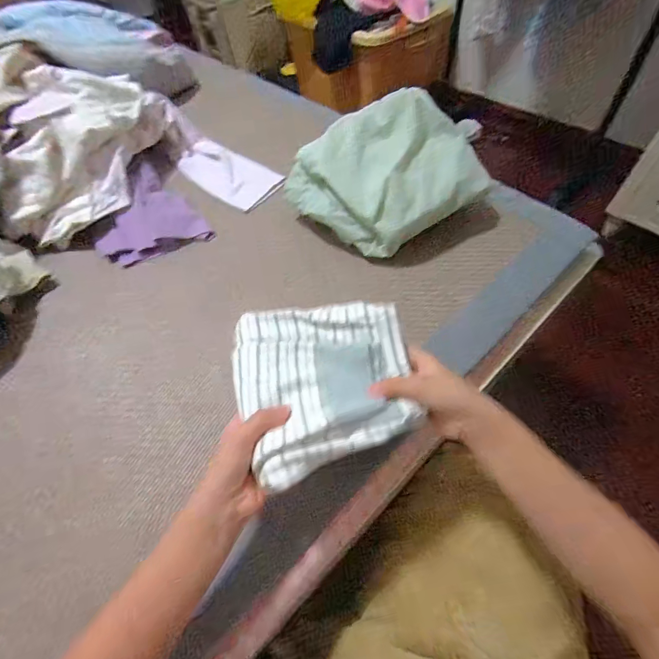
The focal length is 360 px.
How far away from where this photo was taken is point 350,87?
1.612 metres

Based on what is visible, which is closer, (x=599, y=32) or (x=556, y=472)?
(x=556, y=472)

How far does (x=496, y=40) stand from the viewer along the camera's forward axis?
3.866ft

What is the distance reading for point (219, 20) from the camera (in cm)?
204.6

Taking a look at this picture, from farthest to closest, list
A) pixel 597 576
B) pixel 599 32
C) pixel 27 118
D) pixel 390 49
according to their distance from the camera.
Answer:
pixel 390 49
pixel 599 32
pixel 27 118
pixel 597 576

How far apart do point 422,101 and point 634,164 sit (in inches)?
34.07

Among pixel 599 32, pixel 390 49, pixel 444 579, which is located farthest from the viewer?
pixel 390 49

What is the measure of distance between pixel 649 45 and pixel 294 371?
1328 millimetres

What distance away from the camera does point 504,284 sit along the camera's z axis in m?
0.484

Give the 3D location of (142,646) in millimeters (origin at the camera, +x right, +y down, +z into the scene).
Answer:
(-122, 206, 234)

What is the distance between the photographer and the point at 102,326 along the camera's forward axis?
0.491 meters

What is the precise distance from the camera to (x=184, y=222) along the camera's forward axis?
1.925ft

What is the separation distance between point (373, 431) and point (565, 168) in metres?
1.391

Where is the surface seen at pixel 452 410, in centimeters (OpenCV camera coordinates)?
(10.0, 6.6, 29.2)

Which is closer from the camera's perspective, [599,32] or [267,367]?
[267,367]

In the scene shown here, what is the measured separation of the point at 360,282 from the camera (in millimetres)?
499

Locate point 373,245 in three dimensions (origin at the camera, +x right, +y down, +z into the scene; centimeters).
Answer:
(6.0, -11.4, 49.2)

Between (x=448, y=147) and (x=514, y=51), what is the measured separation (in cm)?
104.4

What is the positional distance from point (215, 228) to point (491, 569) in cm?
58.7

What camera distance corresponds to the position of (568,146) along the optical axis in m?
1.201

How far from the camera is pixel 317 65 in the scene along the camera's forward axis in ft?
5.511

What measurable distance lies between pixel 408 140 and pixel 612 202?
3.201ft

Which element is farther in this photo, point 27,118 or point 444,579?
point 27,118
